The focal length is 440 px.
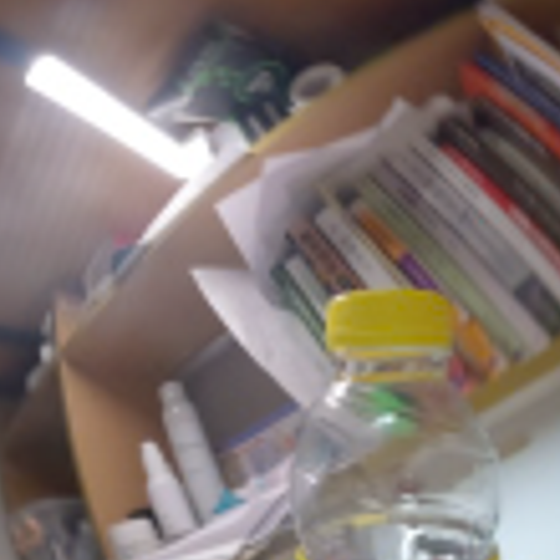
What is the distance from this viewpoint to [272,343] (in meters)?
0.473

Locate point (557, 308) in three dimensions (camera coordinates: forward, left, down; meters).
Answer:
(0.328, -0.234, 0.014)

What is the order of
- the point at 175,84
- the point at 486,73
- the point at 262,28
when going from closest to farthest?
the point at 486,73 < the point at 175,84 < the point at 262,28

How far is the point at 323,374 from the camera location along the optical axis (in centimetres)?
45.3

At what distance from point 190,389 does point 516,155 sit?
0.781 m

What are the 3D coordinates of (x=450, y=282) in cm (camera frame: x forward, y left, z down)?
(38.4, -15.2, -0.1)

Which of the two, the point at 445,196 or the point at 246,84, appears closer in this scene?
the point at 445,196

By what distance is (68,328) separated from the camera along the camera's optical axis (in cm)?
70.0

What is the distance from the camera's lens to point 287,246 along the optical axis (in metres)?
0.513

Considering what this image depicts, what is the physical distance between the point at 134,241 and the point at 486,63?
629mm

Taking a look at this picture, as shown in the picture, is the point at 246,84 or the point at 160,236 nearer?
the point at 246,84

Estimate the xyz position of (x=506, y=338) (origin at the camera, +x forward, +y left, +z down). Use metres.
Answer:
(0.343, -0.192, 0.045)

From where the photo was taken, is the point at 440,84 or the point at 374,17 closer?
the point at 440,84

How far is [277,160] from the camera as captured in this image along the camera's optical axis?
41.5 cm

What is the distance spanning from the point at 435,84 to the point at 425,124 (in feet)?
0.295

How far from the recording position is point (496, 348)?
0.339 meters

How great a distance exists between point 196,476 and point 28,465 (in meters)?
0.541

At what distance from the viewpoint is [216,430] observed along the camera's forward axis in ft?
2.843

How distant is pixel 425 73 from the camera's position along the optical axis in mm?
466

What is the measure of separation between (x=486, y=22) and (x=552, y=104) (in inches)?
5.24

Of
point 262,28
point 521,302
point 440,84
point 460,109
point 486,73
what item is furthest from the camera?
point 262,28

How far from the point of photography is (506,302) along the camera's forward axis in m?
0.356

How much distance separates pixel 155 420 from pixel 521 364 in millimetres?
645
